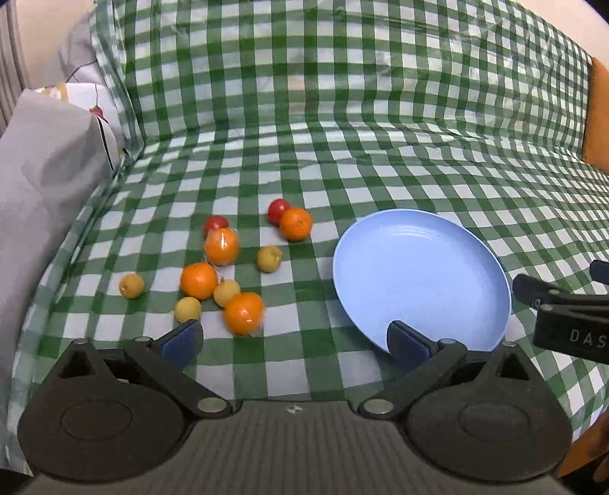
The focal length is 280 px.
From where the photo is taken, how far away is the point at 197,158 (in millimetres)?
457

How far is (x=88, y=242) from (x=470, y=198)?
0.582m

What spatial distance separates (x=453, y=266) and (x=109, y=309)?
0.390 meters

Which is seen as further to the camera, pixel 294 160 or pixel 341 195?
pixel 294 160

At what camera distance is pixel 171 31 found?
0.379 m

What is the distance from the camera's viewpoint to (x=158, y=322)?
9.86 inches

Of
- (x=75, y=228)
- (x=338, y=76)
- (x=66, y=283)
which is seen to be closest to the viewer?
(x=66, y=283)

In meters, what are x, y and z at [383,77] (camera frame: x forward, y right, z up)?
(0.492, 0.181, 0.370)

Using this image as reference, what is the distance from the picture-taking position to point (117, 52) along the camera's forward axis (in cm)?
36.1

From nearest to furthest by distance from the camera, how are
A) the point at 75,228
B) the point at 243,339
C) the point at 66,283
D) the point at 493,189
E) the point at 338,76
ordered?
the point at 243,339
the point at 66,283
the point at 75,228
the point at 493,189
the point at 338,76

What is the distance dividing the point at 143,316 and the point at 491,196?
1.739ft

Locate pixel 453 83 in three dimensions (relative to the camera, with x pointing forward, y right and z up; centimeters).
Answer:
(49.2, 36.1, 39.4)

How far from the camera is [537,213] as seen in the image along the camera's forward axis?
1.195 ft

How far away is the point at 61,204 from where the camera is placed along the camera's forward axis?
282mm

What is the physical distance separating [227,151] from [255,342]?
13.99 inches

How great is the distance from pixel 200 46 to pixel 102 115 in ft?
0.739

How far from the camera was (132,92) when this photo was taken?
0.430 meters

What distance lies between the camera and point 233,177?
0.414 metres

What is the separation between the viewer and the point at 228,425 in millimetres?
52

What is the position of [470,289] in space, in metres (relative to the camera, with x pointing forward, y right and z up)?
(0.272, 0.193, -0.040)

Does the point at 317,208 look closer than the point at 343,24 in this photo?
Yes

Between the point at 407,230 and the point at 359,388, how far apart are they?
200 mm

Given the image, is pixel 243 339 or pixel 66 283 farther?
pixel 66 283
